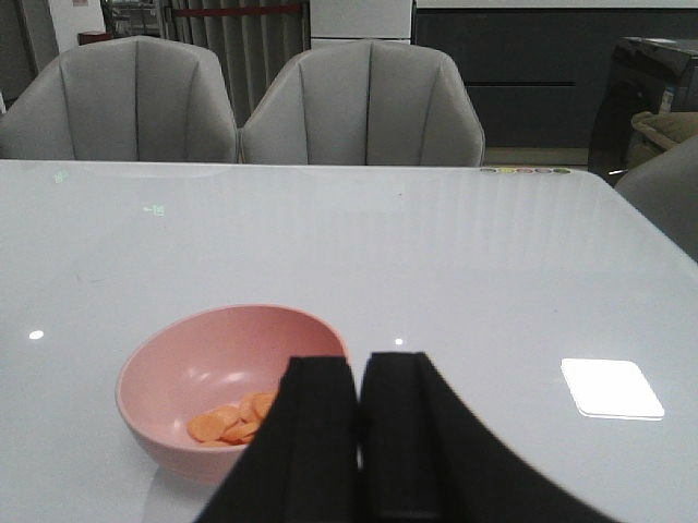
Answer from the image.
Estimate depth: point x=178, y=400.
13.7 inches.

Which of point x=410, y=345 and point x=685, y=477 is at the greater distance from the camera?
Point x=410, y=345.

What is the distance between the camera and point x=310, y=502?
2.9 inches.

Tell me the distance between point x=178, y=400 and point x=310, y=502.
11.8 inches.

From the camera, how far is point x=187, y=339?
14.2 inches.

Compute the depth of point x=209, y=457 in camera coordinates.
10.3 inches.

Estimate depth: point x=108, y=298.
19.7 inches.

